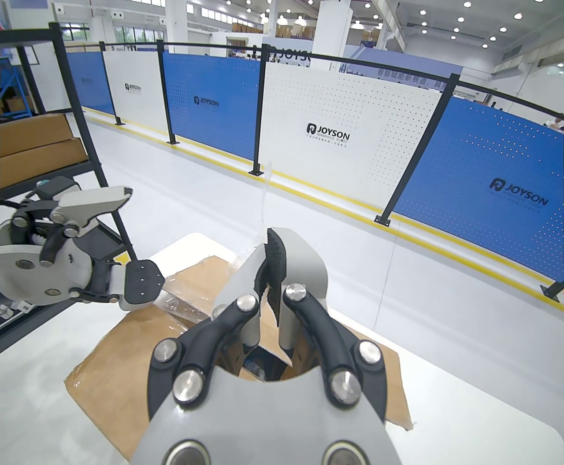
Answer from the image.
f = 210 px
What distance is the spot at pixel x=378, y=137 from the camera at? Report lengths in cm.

Roughly 174 cm from the viewpoint.

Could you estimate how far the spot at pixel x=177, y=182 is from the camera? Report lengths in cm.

Close to 198 cm.

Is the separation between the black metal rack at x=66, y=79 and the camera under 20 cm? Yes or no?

No.

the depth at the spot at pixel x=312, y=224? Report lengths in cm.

The spot at pixel x=312, y=224 sits about 180 cm away.

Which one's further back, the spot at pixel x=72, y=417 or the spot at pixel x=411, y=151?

The farther one is the spot at pixel x=411, y=151.

